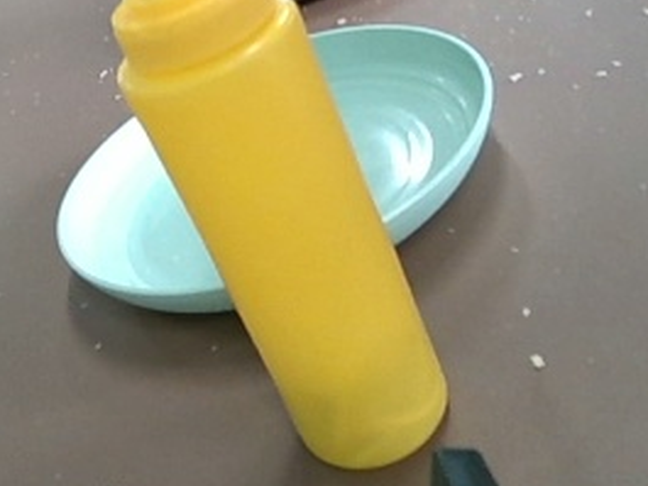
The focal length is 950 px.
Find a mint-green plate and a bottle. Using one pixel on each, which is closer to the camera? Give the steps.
Mint-green plate: pixel (412, 86), depth ≈ 43.7 cm
Bottle: pixel (221, 79), depth ≈ 21.5 cm
Comparison: 21.5 < 43.7
Closer to the camera: bottle
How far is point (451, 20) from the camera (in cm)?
51.1
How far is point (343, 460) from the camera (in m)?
0.275
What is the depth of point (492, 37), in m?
0.476
